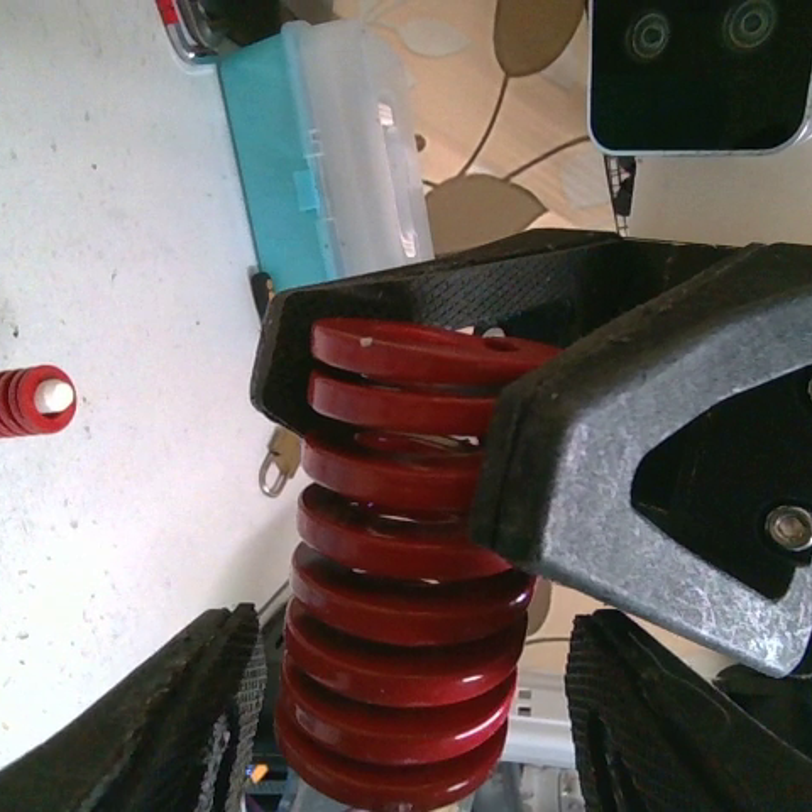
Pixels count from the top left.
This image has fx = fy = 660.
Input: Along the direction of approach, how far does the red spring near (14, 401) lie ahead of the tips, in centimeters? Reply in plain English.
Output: Close to 17.6 cm.
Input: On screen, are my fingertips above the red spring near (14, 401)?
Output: No.
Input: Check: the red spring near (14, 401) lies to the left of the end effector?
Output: Yes
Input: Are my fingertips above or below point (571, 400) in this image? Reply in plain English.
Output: The fingertips appear below point (571, 400) in the image.
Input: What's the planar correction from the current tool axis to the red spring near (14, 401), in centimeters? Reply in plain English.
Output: The gripper should go 17.2 cm left and 4.2 cm down.
